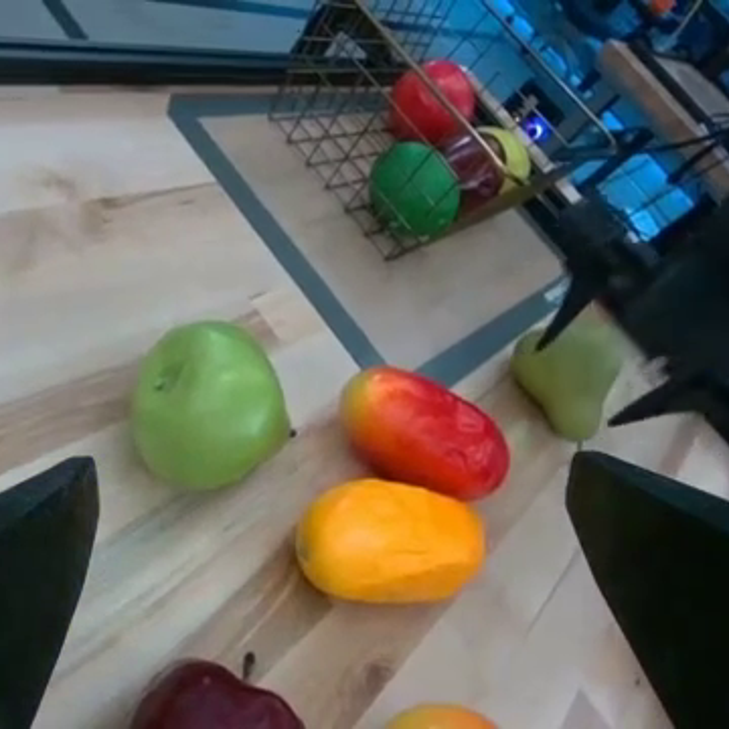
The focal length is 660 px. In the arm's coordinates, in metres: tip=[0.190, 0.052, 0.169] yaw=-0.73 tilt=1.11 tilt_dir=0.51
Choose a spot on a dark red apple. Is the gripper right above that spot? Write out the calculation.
Dark red apple: at (197, 697)
Where the gripper would land: (21, 696)
Gap right in the image: about 0.044 m
Gap up in the image: about -0.005 m
Image right, in the arm's axes = (cos(yaw), sin(yaw)) = (cos(-0.73), sin(-0.73)) = (0.745, -0.667)
Image up, in the arm's axes = (-sin(yaw), cos(yaw)) = (0.667, 0.745)
Move = gap right * image right + gap up * image up = 0.044 * (0.745, -0.667) + (-0.005) * (0.667, 0.745) = (0.029, -0.033) m
Goal = tip + move = (0.190, 0.052) + (0.029, -0.033) = (0.219, 0.019) m
Length of the move = sqrt(0.029^2 + (-0.033)^2) = 0.044 m
Lined up (within 0.02 m)? 0.044 >= 0.02, so no
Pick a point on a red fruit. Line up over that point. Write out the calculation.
Red fruit: at (426, 438)
Where the gripper would land: (21, 696)
Gap right in the image: about 0.171 m
Gap up in the image: about 0.137 m
Image right, in the arm's axes = (cos(yaw), sin(yaw)) = (cos(-0.73), sin(-0.73)) = (0.745, -0.667)
Image up, in the arm's axes = (-sin(yaw), cos(yaw)) = (0.667, 0.745)
Move = gap right * image right + gap up * image up = 0.171 * (0.745, -0.667) + 0.137 * (0.667, 0.745) = (0.219, -0.012) m
Goal = tip + move = (0.190, 0.052) + (0.219, -0.012) = (0.409, 0.040) m
Length of the move = sqrt(0.219^2 + (-0.012)^2) = 0.219 m
Already lined up (within 0.02 m)? 0.219 >= 0.02, so no
